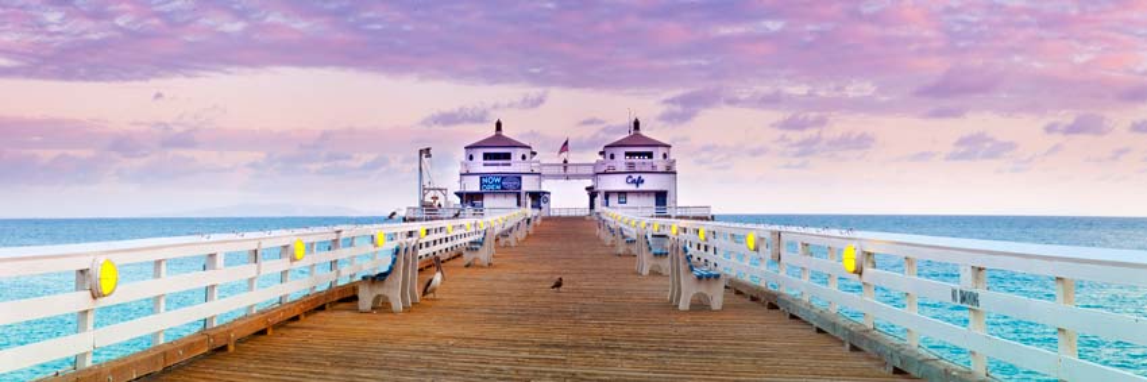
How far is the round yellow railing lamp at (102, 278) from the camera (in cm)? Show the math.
Edge pixels: (104, 258), (104, 297)
True size ≈ 27.0 cm
Size in pixels = 297 - 258 = 39 px
Focal length ≈ 850 px
Distance from the camera = focal length × true size / size in pixels = 850 × 27.0 / 39 = 588.5 cm
